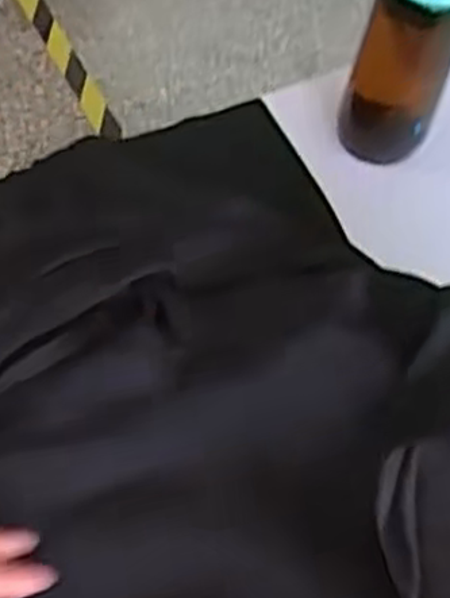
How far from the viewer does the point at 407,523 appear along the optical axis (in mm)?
463

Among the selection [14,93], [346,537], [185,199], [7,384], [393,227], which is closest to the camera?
[346,537]

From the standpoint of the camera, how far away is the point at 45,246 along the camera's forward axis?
1.951 ft

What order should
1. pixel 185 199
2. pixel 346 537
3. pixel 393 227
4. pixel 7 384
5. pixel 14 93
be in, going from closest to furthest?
pixel 346 537
pixel 7 384
pixel 185 199
pixel 393 227
pixel 14 93

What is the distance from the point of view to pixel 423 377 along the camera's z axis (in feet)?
1.684

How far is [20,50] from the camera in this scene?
175.2cm

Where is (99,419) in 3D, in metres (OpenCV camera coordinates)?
(-0.071, 0.068, 0.504)

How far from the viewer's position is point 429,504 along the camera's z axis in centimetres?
46.8

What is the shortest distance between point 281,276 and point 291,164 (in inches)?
4.59

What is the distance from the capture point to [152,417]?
505mm

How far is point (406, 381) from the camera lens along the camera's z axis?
514 mm

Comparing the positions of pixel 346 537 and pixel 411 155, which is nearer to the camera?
pixel 346 537

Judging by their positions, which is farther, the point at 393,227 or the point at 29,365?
the point at 393,227

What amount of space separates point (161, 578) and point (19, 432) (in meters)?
0.123

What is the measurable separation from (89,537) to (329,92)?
420mm

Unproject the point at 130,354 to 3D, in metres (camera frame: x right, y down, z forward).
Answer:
(-0.055, 0.032, 0.527)

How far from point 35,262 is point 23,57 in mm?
1266

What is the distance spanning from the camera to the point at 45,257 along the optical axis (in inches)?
23.07

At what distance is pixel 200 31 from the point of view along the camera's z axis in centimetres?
174.4

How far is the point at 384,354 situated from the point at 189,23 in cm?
136.4

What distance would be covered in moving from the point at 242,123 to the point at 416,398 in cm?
30.3

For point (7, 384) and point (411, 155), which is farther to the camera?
point (411, 155)

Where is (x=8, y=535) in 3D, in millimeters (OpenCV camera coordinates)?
(-114, 125, 459)
